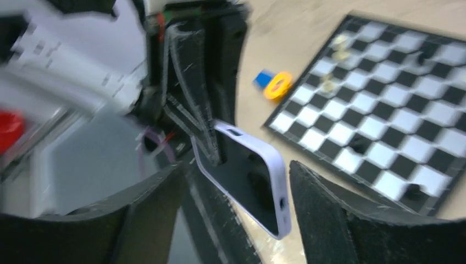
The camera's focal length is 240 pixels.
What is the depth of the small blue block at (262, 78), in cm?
53.1
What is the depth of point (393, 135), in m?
0.393
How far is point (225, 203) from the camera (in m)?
0.496
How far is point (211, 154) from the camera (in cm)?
21.9
